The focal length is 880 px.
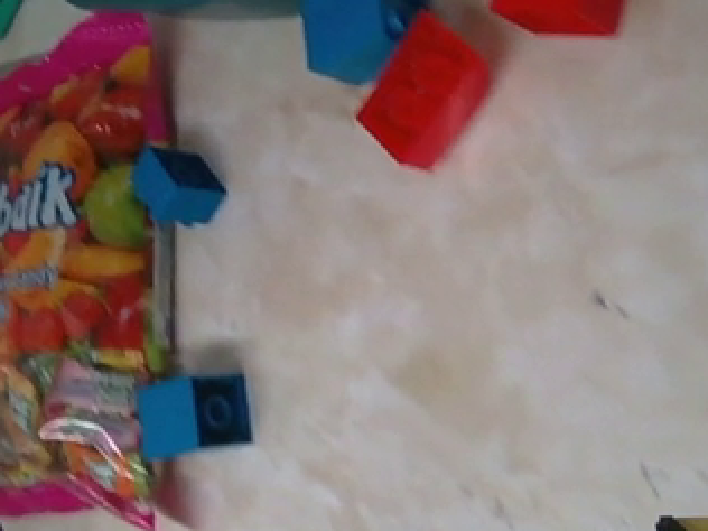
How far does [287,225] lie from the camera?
0.386m

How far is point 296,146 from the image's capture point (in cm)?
38.5

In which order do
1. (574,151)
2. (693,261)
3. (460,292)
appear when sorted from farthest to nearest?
(460,292)
(574,151)
(693,261)

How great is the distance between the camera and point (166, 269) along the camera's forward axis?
42.9 centimetres

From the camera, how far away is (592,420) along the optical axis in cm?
29.1

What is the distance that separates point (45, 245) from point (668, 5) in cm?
29.1

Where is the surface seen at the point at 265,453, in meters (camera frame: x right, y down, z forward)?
(-0.039, 0.081, 0.386)

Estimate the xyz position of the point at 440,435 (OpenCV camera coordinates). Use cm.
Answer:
(3.2, 6.2, 32.9)

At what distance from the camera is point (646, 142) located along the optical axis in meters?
0.284

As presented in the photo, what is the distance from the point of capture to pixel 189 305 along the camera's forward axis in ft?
1.396

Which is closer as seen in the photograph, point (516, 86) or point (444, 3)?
point (516, 86)

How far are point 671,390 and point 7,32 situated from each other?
471mm

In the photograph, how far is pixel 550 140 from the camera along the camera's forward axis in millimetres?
307

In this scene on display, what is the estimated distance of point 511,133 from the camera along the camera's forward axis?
0.316m

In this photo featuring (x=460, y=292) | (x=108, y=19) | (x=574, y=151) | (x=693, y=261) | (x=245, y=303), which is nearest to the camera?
(x=693, y=261)

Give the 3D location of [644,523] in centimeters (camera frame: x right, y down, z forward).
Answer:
(9.0, 8.0, 27.8)

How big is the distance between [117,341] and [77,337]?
1.9cm

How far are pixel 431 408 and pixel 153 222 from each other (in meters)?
0.173

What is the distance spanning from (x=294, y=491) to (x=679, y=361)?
17.3 cm

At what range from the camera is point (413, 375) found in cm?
33.8

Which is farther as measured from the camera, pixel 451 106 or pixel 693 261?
pixel 451 106

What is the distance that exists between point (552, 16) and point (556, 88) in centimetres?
3.2

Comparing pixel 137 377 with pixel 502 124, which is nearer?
pixel 502 124
